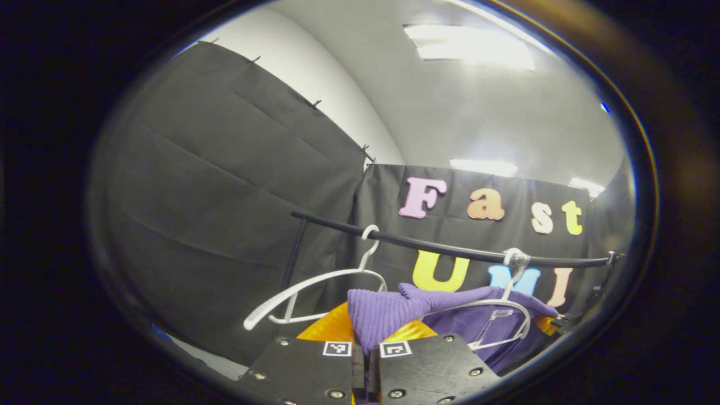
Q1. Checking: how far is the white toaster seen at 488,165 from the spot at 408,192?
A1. no white toaster in this image

Q2. quick check: the spot at 485,93 or the spot at 369,323 closer to cam?
A2. the spot at 369,323

Q3. Estimate the camera's range to the rail seen at 450,248.
A3. about 26.3 cm

Q4. So which is further, the spot at 508,243 or the spot at 395,104?
A4. the spot at 395,104

